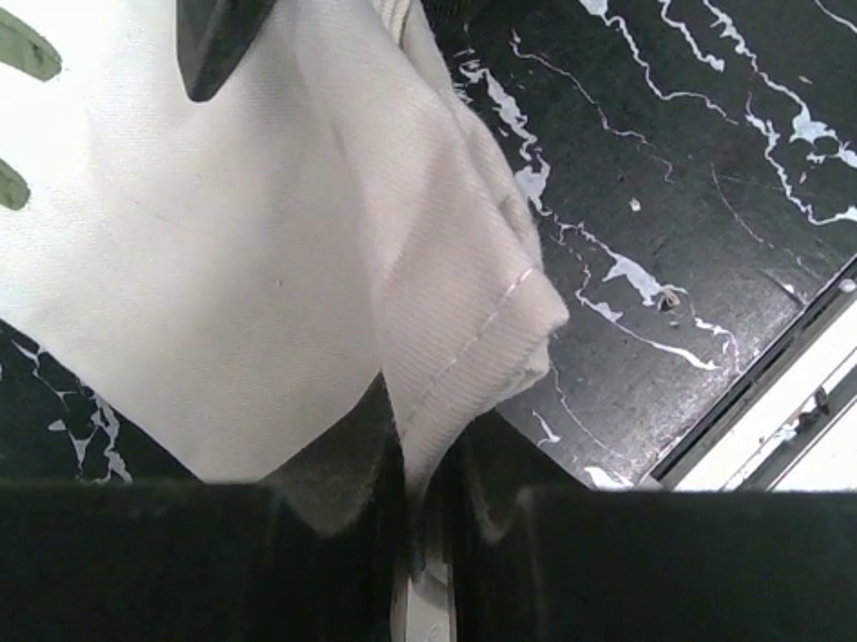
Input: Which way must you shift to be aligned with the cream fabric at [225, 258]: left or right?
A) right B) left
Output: B
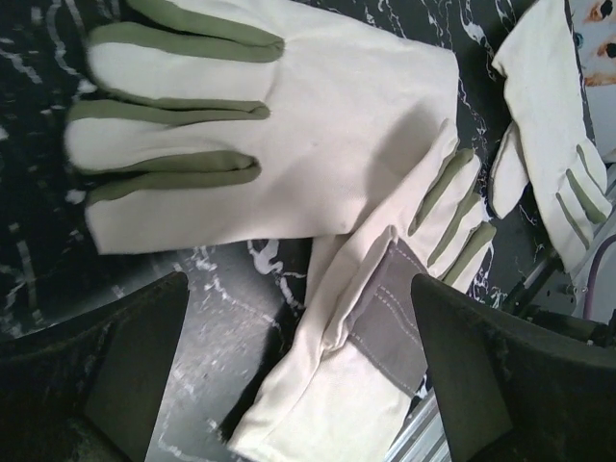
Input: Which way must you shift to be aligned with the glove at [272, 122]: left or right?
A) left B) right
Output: A
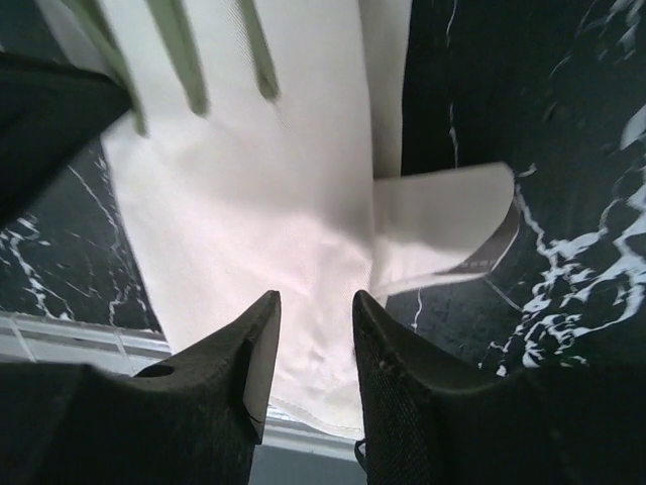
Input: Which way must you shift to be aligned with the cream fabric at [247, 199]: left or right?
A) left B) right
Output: A
